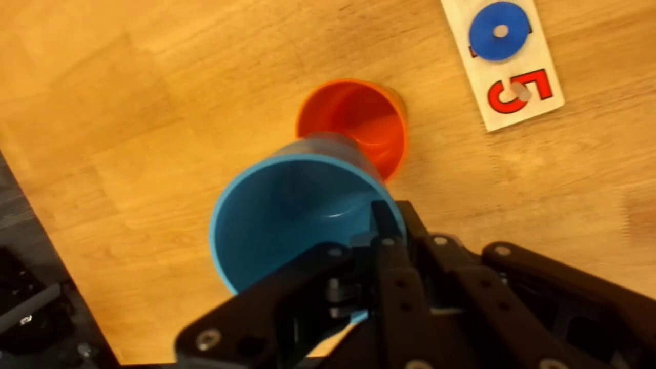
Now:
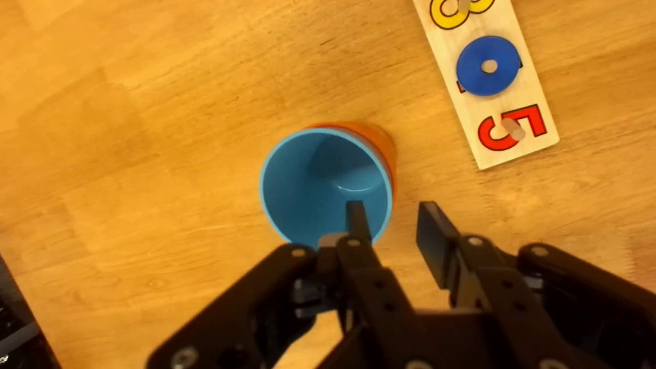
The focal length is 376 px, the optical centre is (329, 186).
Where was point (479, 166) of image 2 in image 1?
[488, 128]
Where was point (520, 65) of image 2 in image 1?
[530, 31]
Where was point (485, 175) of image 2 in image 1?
[493, 137]
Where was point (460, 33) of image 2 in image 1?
out of view
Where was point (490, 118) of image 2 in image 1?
[499, 82]
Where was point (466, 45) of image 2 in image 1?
[479, 10]
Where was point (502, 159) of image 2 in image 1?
[510, 122]
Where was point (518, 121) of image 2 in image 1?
[526, 85]
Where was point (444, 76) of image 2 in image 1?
[457, 41]
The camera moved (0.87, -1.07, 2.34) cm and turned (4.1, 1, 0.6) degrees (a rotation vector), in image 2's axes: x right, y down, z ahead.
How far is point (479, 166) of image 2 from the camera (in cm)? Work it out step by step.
In image 1: (488, 128)
Lens distortion: small
With the camera's turn undone = (488, 128) rotated by (-4.1, -1, -0.6) degrees = (479, 154)
Disparity in y = 154 - 166 = -12 px
Pixels from centre = 154 - 186 = -32 px
Depth = (focal length * move down - pixels from centre * move ahead) / disparity = (376 * (-1.07) - (-32) * 2.34) / (-12) = (-402.32 - (-74.88)) / (-12) = -327.44 / (-12) = 27.3 cm
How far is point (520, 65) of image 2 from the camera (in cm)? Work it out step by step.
In image 1: (530, 31)
Lens distortion: small
With the camera's turn undone = (530, 31) rotated by (-4.1, -1, -0.6) degrees = (515, 61)
Disparity in x = 515 - 520 = -5 px, too small to triangulate
Depth ~ 24.8 cm
